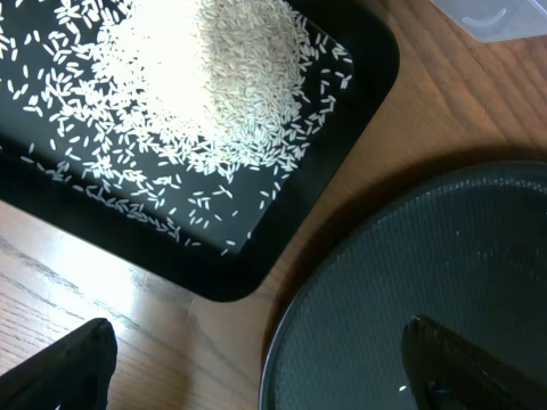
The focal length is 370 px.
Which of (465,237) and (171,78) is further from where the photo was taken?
(465,237)

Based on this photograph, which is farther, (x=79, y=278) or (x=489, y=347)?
(x=489, y=347)

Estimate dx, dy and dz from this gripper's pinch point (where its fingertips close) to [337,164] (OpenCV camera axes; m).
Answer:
(0.044, -0.059, 0.133)

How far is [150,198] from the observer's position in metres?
0.239

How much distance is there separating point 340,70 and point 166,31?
0.110m

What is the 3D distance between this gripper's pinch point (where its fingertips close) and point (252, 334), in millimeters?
201

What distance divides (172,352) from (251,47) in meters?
0.222

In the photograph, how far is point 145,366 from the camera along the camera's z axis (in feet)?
0.896

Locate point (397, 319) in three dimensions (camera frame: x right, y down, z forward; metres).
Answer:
(0.100, 0.093, 0.303)

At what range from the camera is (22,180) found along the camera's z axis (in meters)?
0.212

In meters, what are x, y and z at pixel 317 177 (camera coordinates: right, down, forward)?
(0.028, -0.018, 0.239)

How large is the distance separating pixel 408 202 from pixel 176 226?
16.7 cm

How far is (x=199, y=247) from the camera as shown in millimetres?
254

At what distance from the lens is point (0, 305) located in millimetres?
239

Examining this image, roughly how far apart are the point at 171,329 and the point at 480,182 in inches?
10.05

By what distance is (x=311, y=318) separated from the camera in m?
0.285

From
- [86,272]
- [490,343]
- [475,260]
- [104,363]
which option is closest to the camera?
[104,363]

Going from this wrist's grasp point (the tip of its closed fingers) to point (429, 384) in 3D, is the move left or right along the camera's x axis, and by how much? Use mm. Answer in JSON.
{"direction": "right", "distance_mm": 40}

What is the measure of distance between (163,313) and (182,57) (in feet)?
0.575

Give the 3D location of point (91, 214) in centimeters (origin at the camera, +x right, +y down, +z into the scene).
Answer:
(-11.4, 0.6, 22.6)

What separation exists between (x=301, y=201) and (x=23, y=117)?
0.573ft

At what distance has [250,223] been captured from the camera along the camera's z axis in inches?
10.13

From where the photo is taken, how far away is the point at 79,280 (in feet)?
0.806

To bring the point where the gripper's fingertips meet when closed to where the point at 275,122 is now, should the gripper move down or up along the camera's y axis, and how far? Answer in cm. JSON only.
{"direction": "up", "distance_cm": 8.8}

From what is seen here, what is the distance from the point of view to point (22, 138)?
0.702 feet

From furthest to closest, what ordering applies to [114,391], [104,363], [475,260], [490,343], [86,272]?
1. [490,343]
2. [475,260]
3. [114,391]
4. [86,272]
5. [104,363]

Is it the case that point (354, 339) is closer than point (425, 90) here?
No
